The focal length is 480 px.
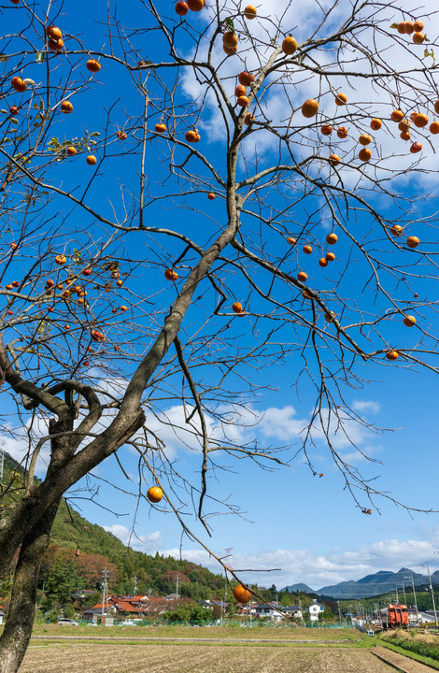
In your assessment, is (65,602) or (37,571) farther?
(65,602)

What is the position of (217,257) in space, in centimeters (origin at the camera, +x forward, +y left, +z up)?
(215, 1, 35)

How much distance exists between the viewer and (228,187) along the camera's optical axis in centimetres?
228

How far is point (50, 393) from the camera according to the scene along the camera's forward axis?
255 cm

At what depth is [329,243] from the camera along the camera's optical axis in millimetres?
2625

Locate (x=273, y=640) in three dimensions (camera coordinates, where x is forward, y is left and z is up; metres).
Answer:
(31.58, -3.50, -19.82)

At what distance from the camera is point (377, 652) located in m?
22.8

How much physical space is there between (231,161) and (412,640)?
29622mm

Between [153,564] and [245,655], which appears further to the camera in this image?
[153,564]

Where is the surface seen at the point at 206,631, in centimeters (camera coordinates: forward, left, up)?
(3959, 103, -2409)

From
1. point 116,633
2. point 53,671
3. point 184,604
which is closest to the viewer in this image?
point 53,671

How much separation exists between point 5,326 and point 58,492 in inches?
39.7

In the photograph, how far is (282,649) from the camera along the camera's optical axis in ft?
80.1

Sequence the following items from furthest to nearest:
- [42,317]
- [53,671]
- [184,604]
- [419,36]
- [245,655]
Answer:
[184,604]
[245,655]
[53,671]
[42,317]
[419,36]

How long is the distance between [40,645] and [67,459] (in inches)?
1029

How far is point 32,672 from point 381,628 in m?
41.4

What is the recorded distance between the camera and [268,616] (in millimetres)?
56875

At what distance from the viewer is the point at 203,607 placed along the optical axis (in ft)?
180

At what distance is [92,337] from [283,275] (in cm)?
124

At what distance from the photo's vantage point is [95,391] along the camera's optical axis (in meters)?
2.44

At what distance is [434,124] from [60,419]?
2232 millimetres

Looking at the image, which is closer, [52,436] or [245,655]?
[52,436]

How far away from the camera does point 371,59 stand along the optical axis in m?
2.17
